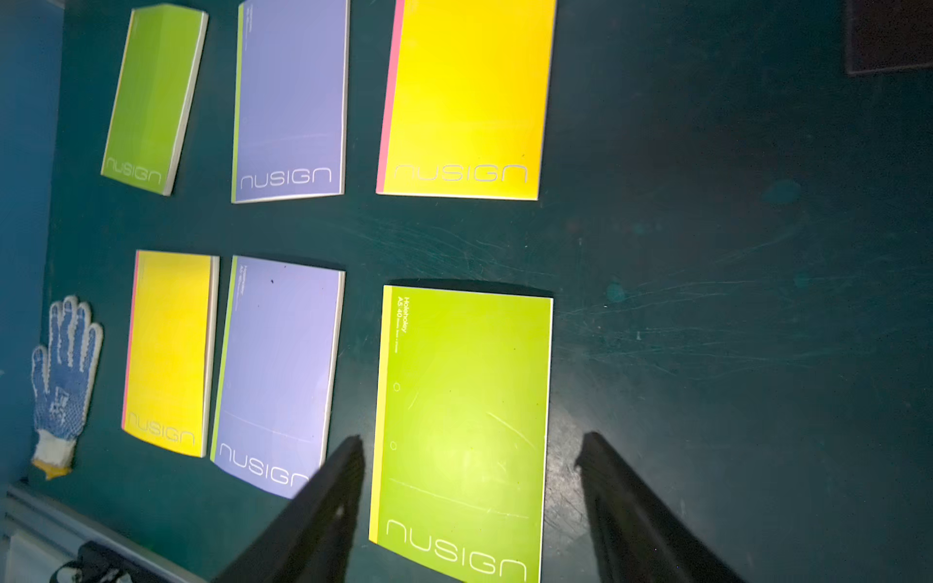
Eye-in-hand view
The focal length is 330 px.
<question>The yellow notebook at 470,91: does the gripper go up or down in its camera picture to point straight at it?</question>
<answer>up</answer>
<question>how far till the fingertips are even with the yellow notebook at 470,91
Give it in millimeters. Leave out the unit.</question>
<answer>255</answer>
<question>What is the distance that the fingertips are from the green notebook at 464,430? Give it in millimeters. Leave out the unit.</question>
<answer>188</answer>
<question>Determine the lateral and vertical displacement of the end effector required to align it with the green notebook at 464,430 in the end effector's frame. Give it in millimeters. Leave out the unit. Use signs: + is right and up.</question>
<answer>[-1, -137]</answer>
